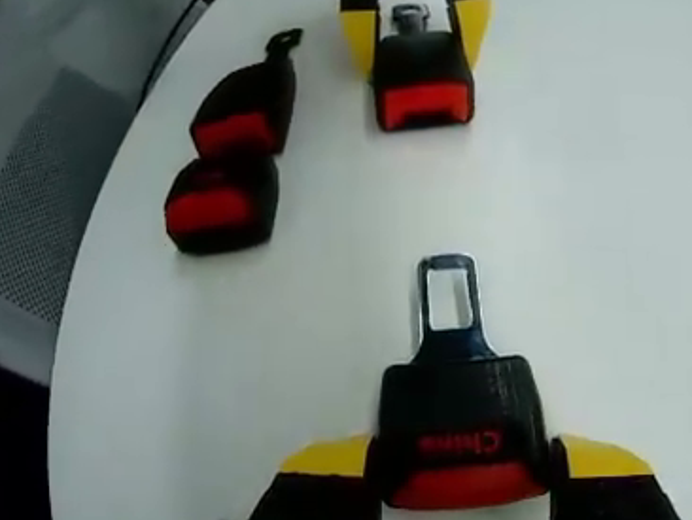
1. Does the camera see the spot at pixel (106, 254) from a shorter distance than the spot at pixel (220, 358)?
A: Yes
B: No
B
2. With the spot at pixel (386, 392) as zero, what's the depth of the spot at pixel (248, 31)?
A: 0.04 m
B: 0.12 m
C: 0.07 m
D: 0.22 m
D
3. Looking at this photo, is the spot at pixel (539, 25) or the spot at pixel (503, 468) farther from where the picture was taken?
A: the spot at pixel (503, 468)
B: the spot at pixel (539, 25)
B
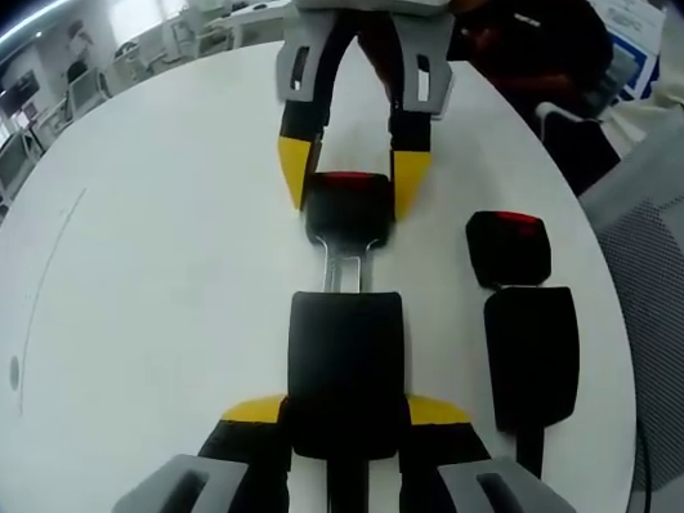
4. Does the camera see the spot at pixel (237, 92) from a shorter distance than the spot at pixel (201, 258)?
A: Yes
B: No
B
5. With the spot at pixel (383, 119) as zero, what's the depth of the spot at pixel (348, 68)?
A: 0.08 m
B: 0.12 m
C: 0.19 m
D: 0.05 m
A
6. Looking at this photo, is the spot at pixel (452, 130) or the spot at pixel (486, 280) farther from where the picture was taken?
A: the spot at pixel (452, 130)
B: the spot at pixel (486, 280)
A
